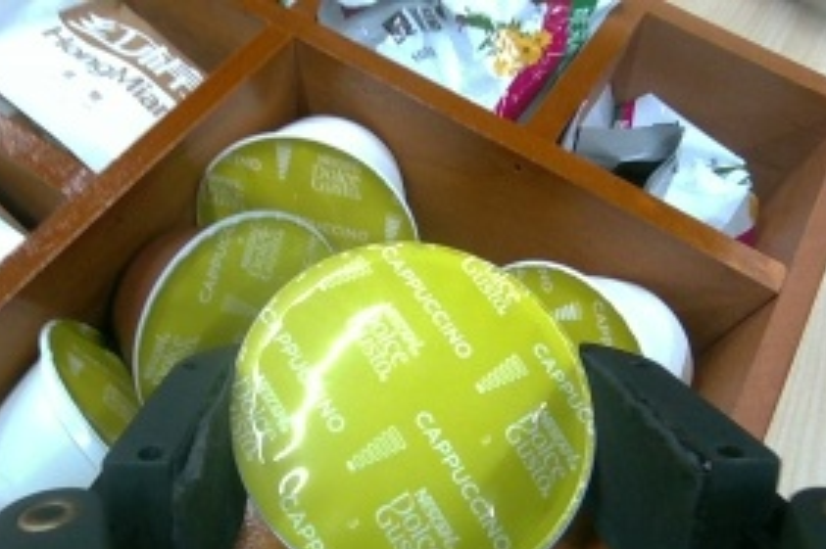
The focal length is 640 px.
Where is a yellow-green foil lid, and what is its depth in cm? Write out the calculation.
Position in the image: (283, 171)
Edges: (207, 173), (407, 208)
Apparent span = √((407 − 207)² + (208 − 173)²) = 203 px
Real span ≈ 4.5 cm
Distance from the camera = focal length × real span / apparent span = 640 × 4.5 / 203 = 14.2 cm
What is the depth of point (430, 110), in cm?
14.3
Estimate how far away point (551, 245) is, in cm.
15.1
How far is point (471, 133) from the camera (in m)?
0.141
